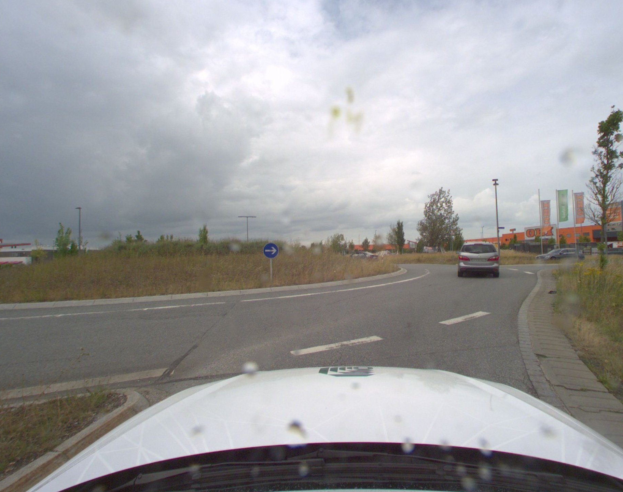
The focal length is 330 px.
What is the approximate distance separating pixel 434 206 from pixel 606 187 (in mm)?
40183

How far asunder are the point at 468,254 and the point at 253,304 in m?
9.65

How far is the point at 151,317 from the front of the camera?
25.1 ft

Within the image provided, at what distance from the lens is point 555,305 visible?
670 centimetres

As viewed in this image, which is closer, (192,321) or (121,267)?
(192,321)

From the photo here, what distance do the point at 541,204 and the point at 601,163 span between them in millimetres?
37937

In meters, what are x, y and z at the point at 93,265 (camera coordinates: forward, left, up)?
(14.98, 9.14, -0.83)

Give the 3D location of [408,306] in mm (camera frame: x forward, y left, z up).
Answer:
(7497, -2275, -1392)

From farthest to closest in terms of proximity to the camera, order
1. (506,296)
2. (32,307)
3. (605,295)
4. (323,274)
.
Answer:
(323,274) > (32,307) > (506,296) > (605,295)

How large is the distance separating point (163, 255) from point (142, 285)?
6.47 m

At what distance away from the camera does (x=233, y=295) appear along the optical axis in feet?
34.5

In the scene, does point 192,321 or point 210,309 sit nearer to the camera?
point 192,321

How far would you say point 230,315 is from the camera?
742 centimetres

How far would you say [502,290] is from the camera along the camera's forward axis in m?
9.47

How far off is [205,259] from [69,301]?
20.9 ft

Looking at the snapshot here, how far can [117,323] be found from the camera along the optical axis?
7.07 m

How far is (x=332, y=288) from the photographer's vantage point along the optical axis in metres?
11.4

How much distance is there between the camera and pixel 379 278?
14333 mm

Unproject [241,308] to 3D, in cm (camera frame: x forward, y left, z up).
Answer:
(816, 163, -149)

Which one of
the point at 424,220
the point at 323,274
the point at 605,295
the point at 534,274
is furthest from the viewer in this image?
the point at 424,220

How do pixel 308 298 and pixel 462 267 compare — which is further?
pixel 462 267

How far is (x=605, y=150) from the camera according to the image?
10.8 m

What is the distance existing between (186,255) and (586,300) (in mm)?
15576
